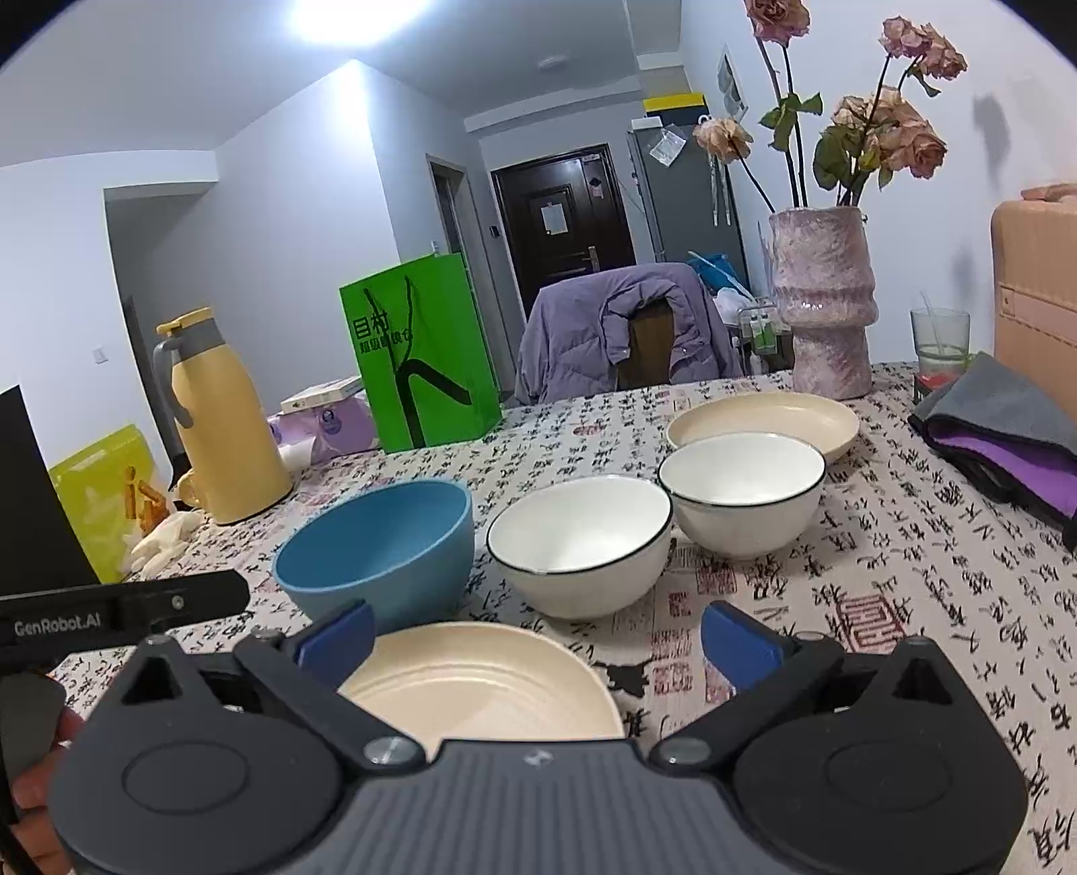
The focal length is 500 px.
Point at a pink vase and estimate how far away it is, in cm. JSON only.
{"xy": [824, 281], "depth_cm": 48.5}
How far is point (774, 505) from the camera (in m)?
0.269
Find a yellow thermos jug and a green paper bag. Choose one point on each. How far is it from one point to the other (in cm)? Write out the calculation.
Yellow thermos jug: at (237, 475), depth ≈ 63.1 cm
Green paper bag: at (412, 320), depth ≈ 67.3 cm
Offset across the image ≈ 33.8 cm
Depth offset = 67.3 - 63.1 = 4.2 cm
Total distance = sqrt(offset across the image^2 + depth offset^2) = sqrt(33.8^2 + 4.2^2) = 34.1 cm
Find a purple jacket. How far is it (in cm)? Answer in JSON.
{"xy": [573, 344], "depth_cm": 130.4}
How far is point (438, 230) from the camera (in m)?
3.303
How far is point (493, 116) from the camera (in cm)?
383.9
